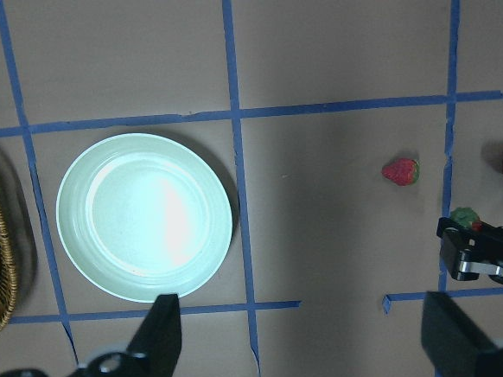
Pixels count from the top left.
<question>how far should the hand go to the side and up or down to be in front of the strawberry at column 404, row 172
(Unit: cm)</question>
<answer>12.5 centimetres right and 1.6 centimetres up.</answer>
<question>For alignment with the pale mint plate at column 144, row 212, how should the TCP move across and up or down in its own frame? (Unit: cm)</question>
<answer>16.5 centimetres left and 3.3 centimetres down.</answer>
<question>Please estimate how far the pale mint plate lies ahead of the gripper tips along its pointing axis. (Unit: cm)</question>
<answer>30.6 centimetres.</answer>
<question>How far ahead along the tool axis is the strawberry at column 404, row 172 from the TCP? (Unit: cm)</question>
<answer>28.9 centimetres.</answer>
